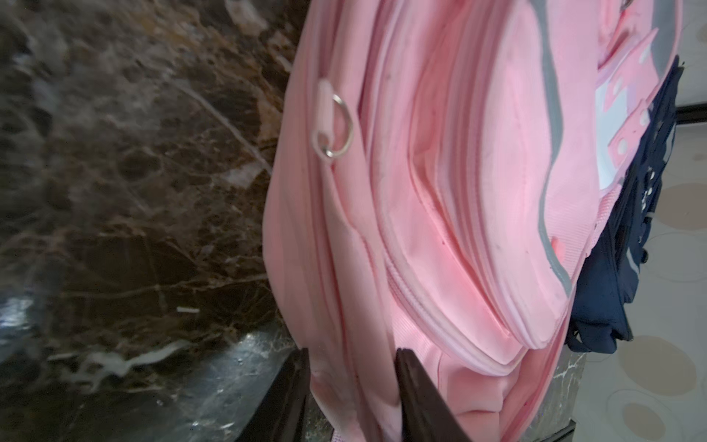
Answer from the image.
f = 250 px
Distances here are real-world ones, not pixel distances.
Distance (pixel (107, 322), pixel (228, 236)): 0.04 meters
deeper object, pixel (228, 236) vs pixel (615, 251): Pixel (615, 251)
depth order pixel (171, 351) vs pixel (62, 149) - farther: Pixel (171, 351)
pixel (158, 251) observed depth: 0.08 meters
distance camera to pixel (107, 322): 0.08 meters
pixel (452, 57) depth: 0.08 meters
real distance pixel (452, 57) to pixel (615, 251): 0.46 meters
